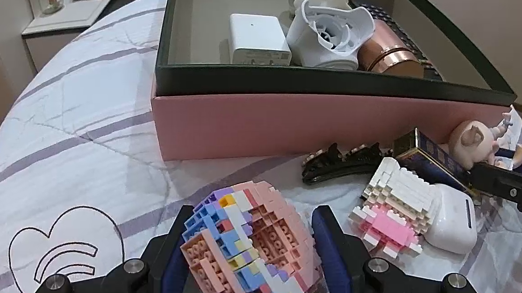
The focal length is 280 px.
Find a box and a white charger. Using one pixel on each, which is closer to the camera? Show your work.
Box: pixel (213, 107), depth ≈ 11.7 cm
White charger: pixel (258, 42), depth ≈ 17.5 cm
Comparison: 11.7 < 17.5
Closer: box
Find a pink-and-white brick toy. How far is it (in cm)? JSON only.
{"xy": [248, 248], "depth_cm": 8.0}
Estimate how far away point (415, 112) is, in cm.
14.3
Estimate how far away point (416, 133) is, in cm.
14.4
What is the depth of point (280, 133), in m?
0.138
